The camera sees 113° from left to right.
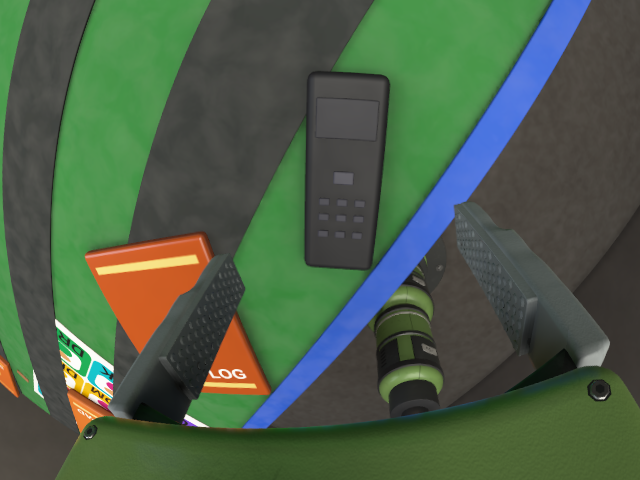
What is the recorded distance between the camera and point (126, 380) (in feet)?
0.265

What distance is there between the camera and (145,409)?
0.073 metres

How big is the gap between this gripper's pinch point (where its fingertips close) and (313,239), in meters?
0.166

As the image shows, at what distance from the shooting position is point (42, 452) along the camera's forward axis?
92.1 cm

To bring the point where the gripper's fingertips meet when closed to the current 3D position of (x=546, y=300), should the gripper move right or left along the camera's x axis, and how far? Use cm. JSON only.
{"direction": "right", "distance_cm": 4.6}

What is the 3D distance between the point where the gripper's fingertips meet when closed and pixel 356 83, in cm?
16.4

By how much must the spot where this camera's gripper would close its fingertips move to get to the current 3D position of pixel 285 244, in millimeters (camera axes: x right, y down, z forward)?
(-46, 0, 189)

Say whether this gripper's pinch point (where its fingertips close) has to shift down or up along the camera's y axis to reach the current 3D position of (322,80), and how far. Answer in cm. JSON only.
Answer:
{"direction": "up", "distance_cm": 13.5}

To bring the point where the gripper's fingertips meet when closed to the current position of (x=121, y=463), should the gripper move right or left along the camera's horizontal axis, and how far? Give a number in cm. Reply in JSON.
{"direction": "left", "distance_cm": 4.6}

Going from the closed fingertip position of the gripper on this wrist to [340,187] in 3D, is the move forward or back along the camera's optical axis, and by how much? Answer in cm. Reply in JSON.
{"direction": "forward", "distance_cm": 13.9}

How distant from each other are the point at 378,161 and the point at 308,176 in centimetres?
6.3

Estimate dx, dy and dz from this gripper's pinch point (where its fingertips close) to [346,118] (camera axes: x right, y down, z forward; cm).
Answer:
(1.2, -10.5, 10.7)

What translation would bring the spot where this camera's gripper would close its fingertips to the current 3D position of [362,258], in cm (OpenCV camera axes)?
(3.2, 1.3, 17.0)

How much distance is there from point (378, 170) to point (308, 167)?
0.061 metres

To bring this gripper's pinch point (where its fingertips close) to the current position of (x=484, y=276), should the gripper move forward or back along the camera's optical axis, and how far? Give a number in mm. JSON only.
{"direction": "back", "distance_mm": 43}

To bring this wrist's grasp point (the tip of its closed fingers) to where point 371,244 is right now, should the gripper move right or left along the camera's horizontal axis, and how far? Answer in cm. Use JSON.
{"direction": "right", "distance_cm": 3.9}

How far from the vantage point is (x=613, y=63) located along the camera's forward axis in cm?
72.7

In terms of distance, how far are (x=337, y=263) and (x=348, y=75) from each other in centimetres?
17.7

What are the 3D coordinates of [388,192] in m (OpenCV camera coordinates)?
(0.065, -0.045, 0.299)

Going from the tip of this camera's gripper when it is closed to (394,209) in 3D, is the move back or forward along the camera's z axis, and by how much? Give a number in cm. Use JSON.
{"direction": "forward", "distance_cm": 16.1}
